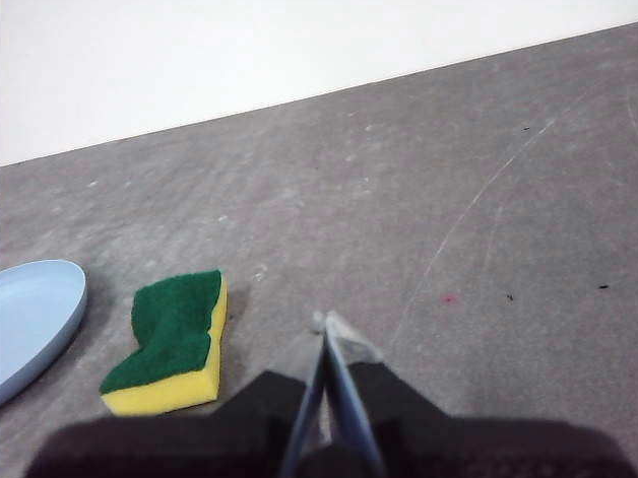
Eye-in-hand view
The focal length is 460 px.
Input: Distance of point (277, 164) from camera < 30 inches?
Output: yep
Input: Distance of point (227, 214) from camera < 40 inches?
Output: yep
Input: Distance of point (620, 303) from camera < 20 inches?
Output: yep
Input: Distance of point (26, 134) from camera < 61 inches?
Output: yep
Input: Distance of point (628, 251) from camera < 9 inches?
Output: nope
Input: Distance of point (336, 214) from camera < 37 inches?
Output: yep
